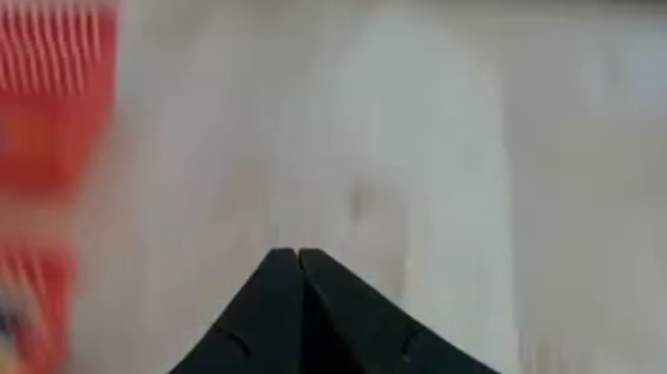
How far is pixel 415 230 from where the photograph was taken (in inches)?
11.47

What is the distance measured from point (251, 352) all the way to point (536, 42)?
367 millimetres

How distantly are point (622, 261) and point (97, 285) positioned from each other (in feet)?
0.752

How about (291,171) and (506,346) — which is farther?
(291,171)

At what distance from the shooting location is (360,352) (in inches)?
2.75

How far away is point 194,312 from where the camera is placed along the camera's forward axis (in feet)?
0.824

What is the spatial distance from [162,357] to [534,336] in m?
0.149

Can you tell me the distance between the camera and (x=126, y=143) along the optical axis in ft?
1.007

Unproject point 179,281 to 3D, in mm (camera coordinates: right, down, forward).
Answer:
(-67, 41, 259)

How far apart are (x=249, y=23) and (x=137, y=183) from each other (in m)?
0.142

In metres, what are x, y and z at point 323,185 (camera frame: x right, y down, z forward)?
(-0.006, -0.001, 0.303)

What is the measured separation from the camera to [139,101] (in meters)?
0.328

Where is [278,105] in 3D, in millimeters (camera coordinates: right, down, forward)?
(-31, -45, 336)

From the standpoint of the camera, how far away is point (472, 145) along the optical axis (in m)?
0.331

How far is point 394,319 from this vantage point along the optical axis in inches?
3.11

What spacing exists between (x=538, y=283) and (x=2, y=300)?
0.711ft

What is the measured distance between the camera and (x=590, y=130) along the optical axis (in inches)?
13.68

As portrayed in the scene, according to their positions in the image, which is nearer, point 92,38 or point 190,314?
point 190,314

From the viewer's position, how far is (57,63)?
31.3 cm

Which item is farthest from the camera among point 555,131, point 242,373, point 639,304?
point 555,131

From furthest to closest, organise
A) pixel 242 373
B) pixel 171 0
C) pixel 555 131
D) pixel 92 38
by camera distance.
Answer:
pixel 171 0 → pixel 555 131 → pixel 92 38 → pixel 242 373

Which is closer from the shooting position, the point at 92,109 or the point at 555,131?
the point at 92,109

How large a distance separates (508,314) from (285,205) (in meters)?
0.106
